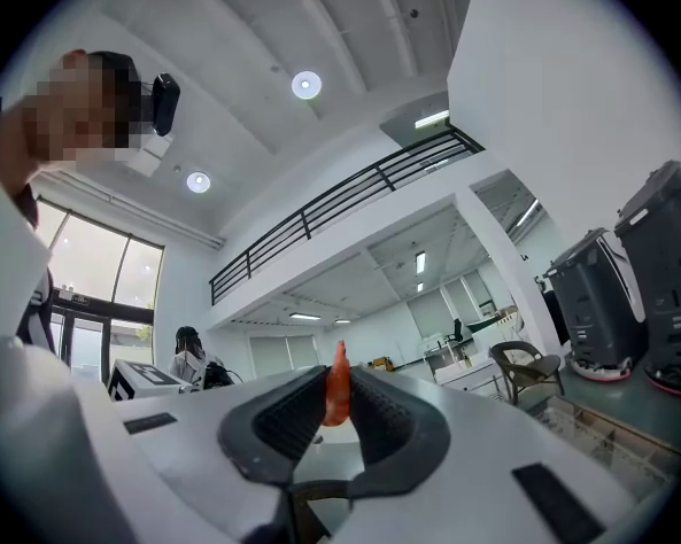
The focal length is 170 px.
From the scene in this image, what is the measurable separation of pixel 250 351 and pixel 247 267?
225.5 centimetres

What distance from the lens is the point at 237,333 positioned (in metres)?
3.763

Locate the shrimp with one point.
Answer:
[335, 394]

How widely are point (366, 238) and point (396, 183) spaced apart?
3.500ft

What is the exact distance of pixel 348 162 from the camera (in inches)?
118.56

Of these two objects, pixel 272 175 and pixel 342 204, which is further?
pixel 272 175

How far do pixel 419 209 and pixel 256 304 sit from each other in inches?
112.62

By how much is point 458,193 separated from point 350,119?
3.045 meters

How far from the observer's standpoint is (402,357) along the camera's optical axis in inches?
220.64

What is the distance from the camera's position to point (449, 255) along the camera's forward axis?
4.122 meters

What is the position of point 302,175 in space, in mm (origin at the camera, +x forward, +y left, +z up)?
(3392, 797, 2065)

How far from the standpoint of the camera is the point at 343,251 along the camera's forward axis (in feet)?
7.403

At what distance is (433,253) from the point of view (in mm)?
3726

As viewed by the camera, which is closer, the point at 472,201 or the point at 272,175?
the point at 472,201

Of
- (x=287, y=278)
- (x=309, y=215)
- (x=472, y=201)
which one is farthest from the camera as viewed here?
(x=309, y=215)

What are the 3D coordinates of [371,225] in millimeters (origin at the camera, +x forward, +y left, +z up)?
(2119, -386, 583)

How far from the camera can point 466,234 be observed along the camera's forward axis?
3.424 m

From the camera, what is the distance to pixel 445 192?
6.095 feet
